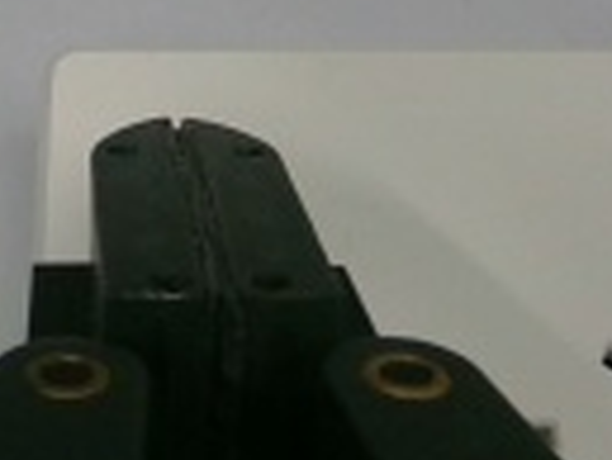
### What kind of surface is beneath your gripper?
It is a plain, pale surface with a rounded corner.

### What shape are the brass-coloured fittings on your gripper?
Round, like rings.

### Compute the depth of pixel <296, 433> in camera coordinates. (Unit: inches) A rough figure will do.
3 inches

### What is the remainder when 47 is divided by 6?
It is 5.

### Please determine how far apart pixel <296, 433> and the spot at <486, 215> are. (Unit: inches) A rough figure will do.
2 inches

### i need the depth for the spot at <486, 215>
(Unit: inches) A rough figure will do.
5 inches

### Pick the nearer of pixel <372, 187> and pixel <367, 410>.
Pixel <367, 410>

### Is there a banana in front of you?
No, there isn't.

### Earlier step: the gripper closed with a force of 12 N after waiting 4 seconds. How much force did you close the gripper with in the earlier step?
12 N

